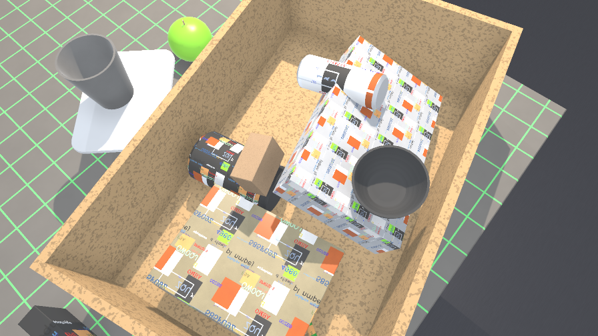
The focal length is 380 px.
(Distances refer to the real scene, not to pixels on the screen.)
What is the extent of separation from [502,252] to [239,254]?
1260 millimetres

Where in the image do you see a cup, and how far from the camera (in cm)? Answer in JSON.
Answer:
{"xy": [90, 63], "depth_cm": 56.9}

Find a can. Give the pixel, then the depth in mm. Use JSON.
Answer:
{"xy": [346, 77], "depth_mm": 544}

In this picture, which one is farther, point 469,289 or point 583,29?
point 583,29

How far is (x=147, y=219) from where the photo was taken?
589mm

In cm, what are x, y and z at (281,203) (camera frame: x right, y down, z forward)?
(-2.9, 5.9, 62.5)

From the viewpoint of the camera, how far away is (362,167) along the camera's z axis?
0.50 meters

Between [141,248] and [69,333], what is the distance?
148 millimetres

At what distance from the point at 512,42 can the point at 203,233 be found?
0.52m

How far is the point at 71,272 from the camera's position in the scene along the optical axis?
0.46 metres

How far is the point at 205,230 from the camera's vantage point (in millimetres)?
534

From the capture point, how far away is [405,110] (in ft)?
1.94

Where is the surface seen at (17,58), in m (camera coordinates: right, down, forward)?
(-0.578, -0.225, 0.768)

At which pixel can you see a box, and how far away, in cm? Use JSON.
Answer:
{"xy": [247, 267], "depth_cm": 51.0}

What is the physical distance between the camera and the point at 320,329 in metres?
0.55

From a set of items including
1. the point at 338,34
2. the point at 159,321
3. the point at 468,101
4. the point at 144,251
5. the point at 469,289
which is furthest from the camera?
the point at 469,289

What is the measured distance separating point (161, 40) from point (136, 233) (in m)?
0.42

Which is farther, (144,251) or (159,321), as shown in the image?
(144,251)

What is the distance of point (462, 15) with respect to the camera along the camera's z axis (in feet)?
1.86

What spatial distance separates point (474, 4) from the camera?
1.94m
